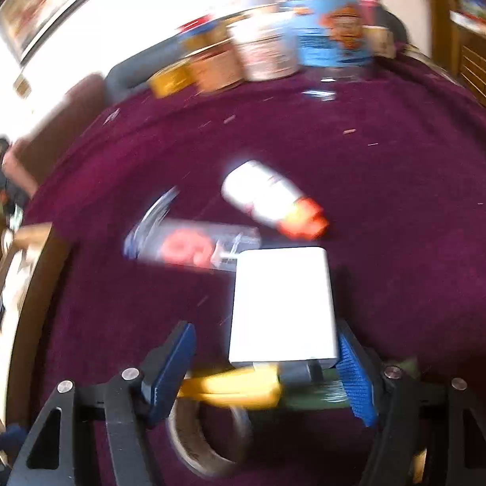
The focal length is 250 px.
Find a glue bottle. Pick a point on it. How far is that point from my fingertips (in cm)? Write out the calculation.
Where the fingertips would meet: pixel (262, 328), depth ≈ 12.9 cm
Glue bottle: pixel (253, 189), depth ≈ 14.7 cm
Ahead = object depth - fingertip depth = 14.7 - 12.9 = 1.8 cm
Right of the fingertips ≈ -0.5 cm
Down from the fingertips ≈ -8.1 cm
Distance = √(ahead² + right² + down²) = √(1.8² + (-0.5)² + (-8.1)²) = 8.3 cm
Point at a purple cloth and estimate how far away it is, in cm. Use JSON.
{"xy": [452, 257], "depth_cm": 11.6}
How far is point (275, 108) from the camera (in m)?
0.23
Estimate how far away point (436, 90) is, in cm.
16.6
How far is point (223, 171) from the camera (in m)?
0.20
